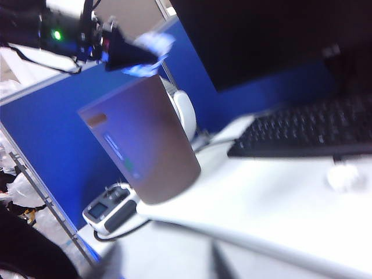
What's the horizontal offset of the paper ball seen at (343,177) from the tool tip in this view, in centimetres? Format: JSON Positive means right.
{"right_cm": 20.7}
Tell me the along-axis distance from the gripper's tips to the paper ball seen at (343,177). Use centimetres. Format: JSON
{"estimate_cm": 21.4}
